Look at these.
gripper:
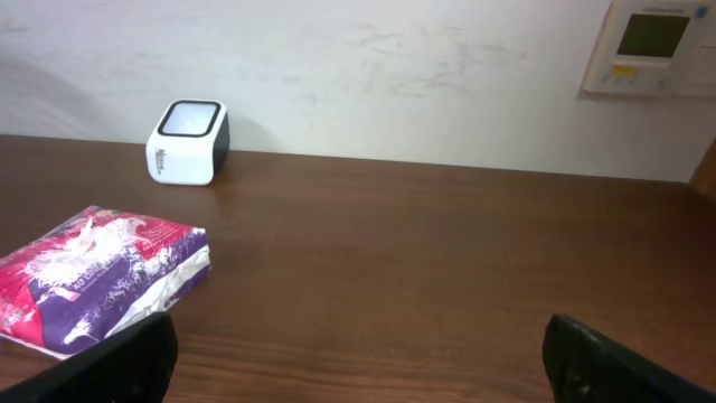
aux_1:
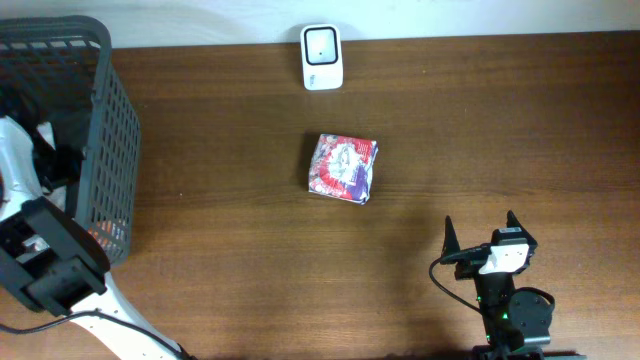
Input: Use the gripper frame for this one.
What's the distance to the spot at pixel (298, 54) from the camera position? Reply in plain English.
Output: Close to 553 mm.
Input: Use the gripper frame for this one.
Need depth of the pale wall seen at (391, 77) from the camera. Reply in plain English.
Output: Approximately 563 mm.
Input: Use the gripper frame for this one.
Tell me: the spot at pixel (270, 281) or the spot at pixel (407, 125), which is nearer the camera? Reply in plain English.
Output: the spot at pixel (270, 281)
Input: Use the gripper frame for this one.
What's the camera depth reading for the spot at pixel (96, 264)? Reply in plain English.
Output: Roughly 271 mm from the viewpoint.
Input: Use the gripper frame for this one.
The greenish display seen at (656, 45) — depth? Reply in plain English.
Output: Roughly 515 mm.
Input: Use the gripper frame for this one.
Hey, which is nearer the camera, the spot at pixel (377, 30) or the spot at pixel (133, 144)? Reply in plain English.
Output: The spot at pixel (377, 30).
